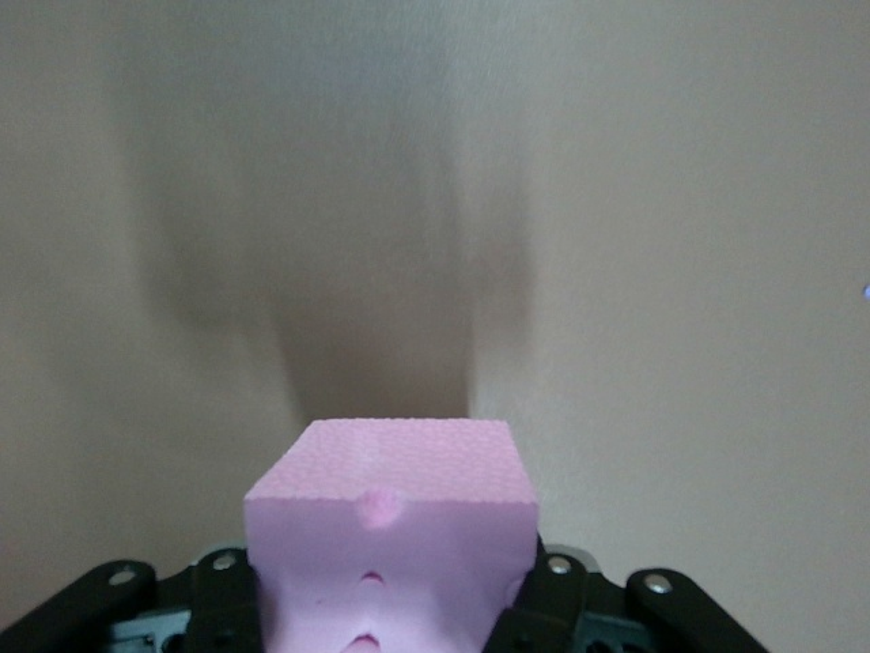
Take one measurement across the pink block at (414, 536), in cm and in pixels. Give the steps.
Real span ≈ 5.7 cm
Opposite edges: (248, 536), (536, 536)
Apparent span = 536 - 248 = 288 px
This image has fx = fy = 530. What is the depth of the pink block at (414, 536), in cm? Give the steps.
Depth = focal length · real span / apparent span = 530 · 5.7 / 288 = 10.5 cm
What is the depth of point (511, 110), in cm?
18.8
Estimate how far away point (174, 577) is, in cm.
10.6
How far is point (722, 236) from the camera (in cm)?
19.8
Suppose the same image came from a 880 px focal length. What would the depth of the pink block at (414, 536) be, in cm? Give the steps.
Depth = focal length · real span / apparent span = 880 · 5.7 / 288 = 17.4 cm
